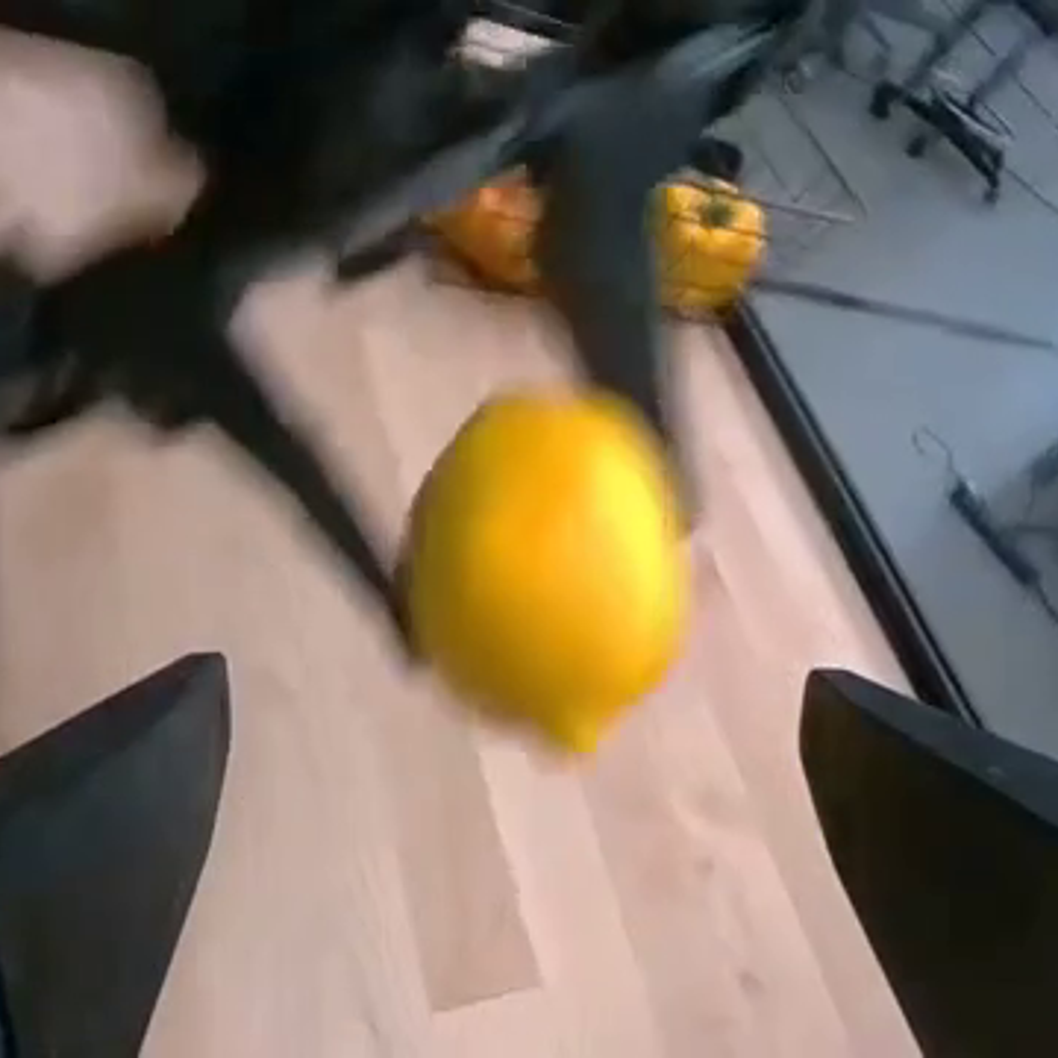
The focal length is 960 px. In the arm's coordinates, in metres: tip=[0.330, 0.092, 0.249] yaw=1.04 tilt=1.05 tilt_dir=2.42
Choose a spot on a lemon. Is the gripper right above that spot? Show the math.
Lemon: at (545, 559)
Going straight down, the gripper lands: below the image
Error right in the image ≈ 0.012 m
Error up in the image ≈ 0.036 m
Image right, in the arm's axes = (cos(yaw), sin(yaw)) = (cos(1.04), sin(1.04)) = (0.506, 0.862)
Image up, in the arm's axes = (-sin(yaw), cos(yaw)) = (-0.862, 0.506)
Move = error right × image right + error up × image up = 0.012 × (0.506, 0.862) + 0.036 × (-0.862, 0.506) = (-0.025, 0.029) m
Goal = tip + move = (0.330, 0.092) + (-0.025, 0.029) = (0.305, 0.121) m
Length of the move = √((-0.025)² + 0.029²) = 0.038 m
Lined up (within 0.02 m)? 0.038 ≥ 0.02, so no
